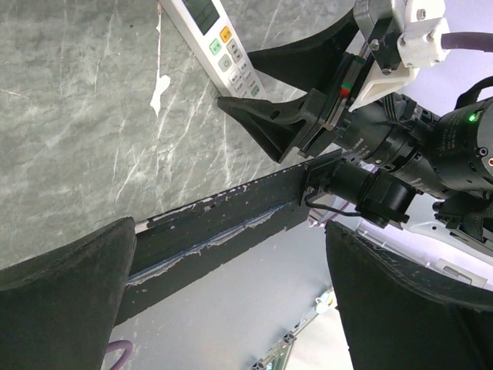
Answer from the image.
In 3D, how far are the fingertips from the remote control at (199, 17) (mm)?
About 177 millimeters
